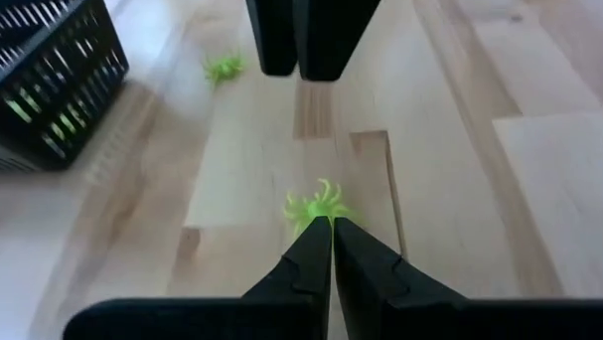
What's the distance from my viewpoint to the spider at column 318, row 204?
12.7 centimetres

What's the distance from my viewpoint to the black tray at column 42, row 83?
14.8 centimetres

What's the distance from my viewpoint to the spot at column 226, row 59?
20.2 centimetres

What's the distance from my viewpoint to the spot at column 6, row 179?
17.4 centimetres

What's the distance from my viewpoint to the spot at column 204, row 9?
25.4 centimetres

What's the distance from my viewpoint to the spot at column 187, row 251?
12.6 centimetres

